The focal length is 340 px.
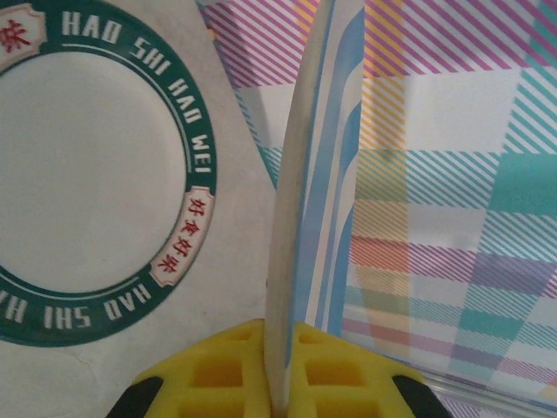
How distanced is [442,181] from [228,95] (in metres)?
0.25

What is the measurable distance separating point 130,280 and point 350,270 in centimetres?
43.4

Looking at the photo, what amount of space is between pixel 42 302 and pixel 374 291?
0.56 metres

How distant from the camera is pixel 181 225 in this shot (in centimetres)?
30.8

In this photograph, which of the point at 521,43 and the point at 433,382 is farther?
the point at 433,382

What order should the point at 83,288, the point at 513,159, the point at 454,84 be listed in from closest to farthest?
the point at 83,288
the point at 454,84
the point at 513,159

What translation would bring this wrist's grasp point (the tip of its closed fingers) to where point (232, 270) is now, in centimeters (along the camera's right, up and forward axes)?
(-4.8, -3.4, 30.2)

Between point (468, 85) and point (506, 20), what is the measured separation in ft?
0.18

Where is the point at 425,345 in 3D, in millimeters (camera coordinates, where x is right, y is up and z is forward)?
(342, -305, 765)

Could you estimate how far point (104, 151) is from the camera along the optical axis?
23.3cm

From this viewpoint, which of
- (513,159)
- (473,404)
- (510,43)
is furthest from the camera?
(473,404)

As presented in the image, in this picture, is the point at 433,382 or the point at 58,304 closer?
the point at 58,304

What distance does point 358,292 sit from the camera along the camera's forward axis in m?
0.68

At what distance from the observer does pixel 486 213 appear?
39.3cm

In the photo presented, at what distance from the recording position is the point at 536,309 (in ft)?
1.65

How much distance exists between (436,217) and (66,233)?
0.40 m

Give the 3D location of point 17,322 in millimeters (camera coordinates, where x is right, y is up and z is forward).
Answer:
(-147, -65, 194)

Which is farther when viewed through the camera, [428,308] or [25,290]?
[428,308]

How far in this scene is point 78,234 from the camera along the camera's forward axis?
224mm

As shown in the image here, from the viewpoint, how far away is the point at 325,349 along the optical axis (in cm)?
7.3

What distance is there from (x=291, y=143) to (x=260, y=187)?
0.36m

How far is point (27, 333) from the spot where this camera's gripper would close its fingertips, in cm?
18.4

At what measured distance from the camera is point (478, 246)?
1.449 feet

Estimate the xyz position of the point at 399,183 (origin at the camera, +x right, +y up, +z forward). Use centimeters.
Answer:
(15.0, 3.2, 40.6)

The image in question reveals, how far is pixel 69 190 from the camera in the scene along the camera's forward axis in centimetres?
21.4

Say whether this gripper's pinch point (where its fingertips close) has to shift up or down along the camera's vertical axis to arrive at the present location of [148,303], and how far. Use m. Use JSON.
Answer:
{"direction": "down", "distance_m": 0.041}

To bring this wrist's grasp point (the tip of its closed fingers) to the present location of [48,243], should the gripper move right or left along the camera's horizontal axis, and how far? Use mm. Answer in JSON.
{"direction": "left", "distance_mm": 138}
